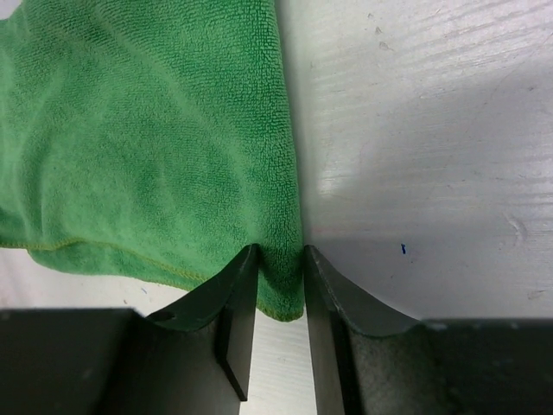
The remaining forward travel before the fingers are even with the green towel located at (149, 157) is 4.7 cm.
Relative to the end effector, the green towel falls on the left.
